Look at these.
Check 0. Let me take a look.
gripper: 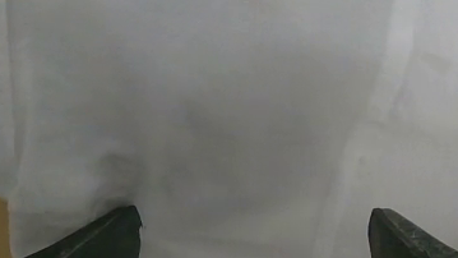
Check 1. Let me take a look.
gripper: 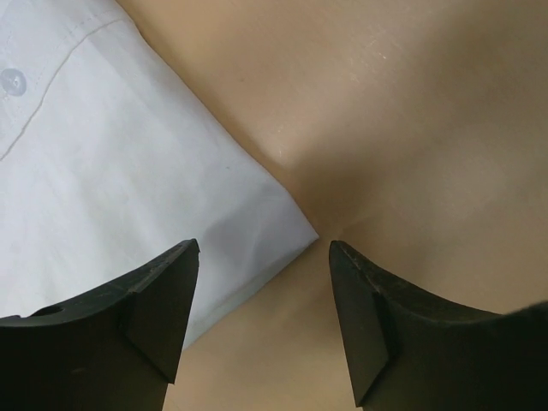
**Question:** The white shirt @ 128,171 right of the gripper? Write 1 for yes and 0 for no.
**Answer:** 0

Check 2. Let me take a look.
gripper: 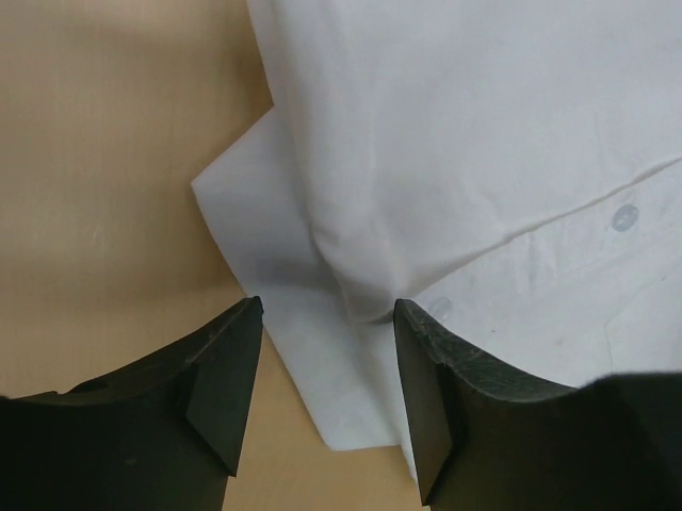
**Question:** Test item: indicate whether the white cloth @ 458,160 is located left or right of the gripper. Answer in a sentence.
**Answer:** To reach the white cloth @ 458,160, the hand has to go right.

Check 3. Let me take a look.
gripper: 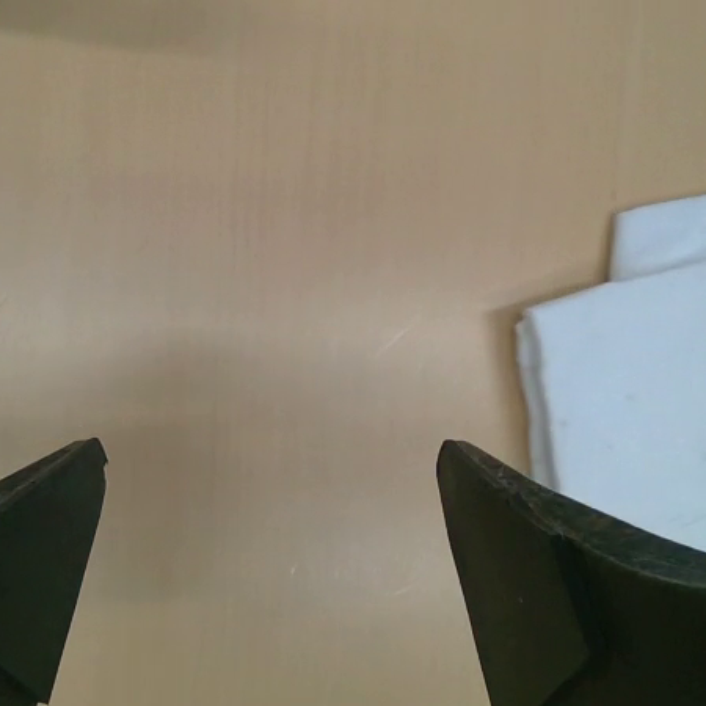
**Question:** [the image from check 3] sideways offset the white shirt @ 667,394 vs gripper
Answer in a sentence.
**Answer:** The left-right offset of the white shirt @ 667,394 with respect to the end effector is 18.7 cm to the right.

